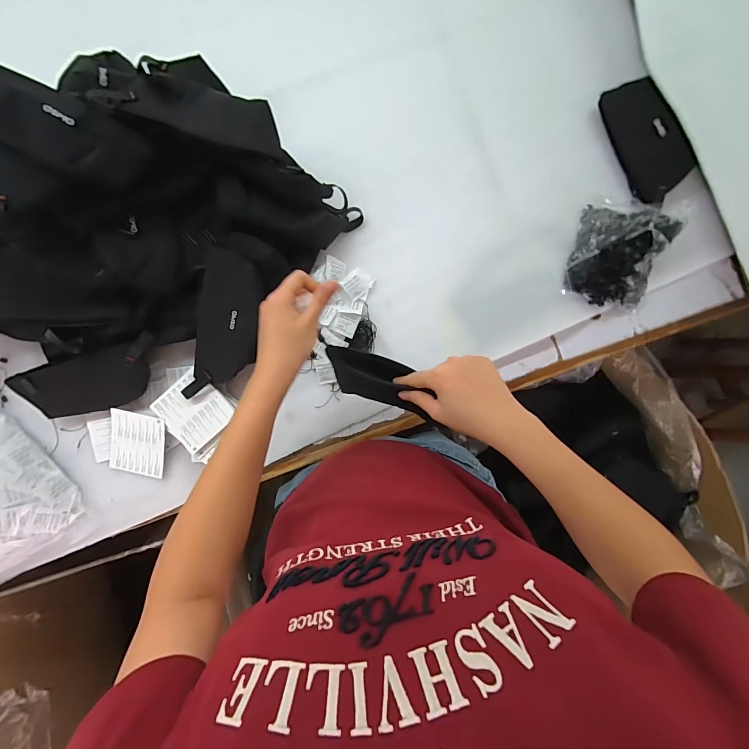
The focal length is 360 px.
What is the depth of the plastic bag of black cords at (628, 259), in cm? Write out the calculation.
Edges: (577, 229), (682, 229)
Physical span ≈ 16.5 cm
Apparent span = 682 - 577 = 105 px
Distance = focal length * physical span / apparent span = 360 * 16.5 / 105 = 56.6 cm
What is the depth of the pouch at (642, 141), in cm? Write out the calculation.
Edges: (613, 88), (660, 204)
Physical span ≈ 19.8 cm
Apparent span = sqrt((660 - 613)^2 + (204 - 88)^2) = 125 px
Distance = focal length * physical span / apparent span = 360 * 19.8 / 125 = 57.0 cm
